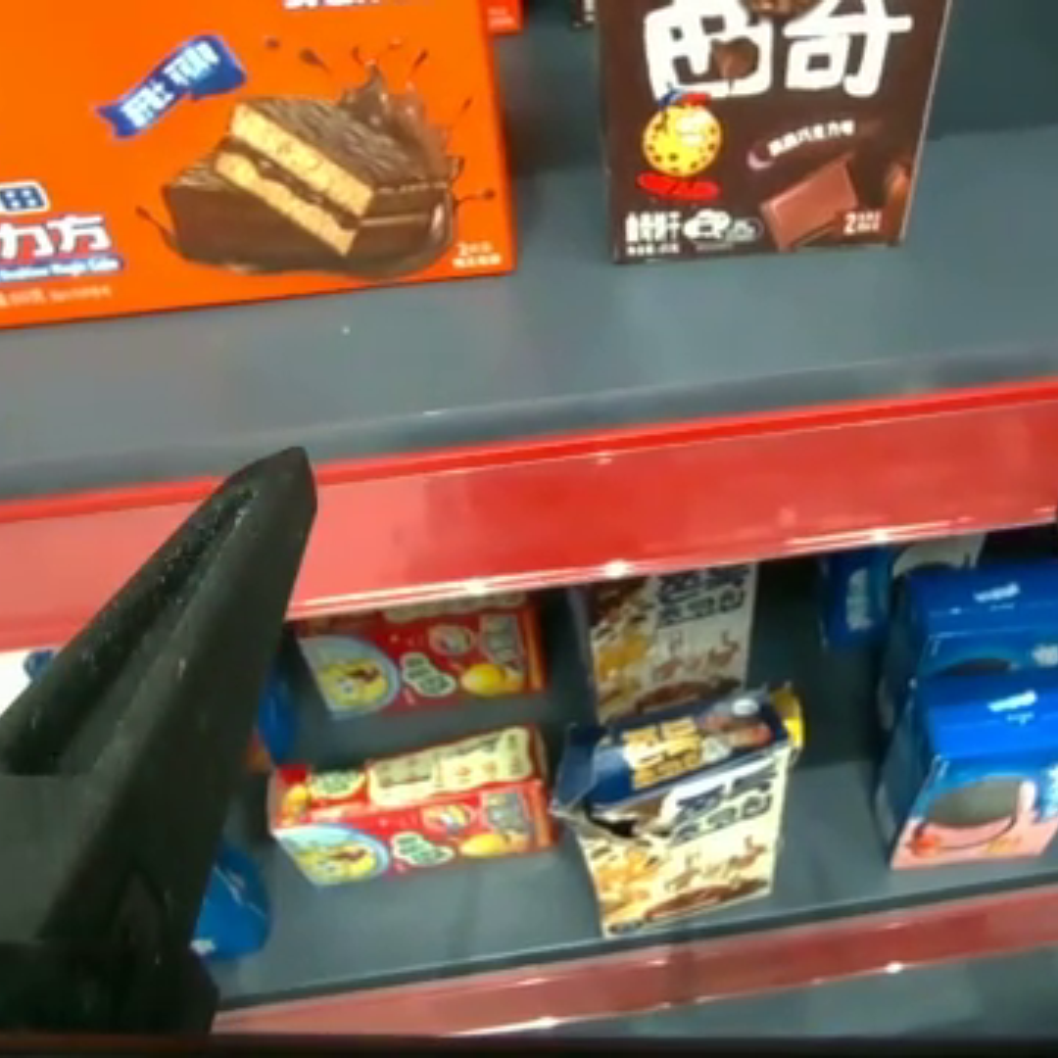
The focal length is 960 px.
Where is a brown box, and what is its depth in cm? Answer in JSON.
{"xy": [774, 119], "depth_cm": 25.7}
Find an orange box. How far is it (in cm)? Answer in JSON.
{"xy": [201, 148], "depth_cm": 24.5}
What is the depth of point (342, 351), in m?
0.26
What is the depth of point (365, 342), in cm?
26.5
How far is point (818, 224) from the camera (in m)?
0.28
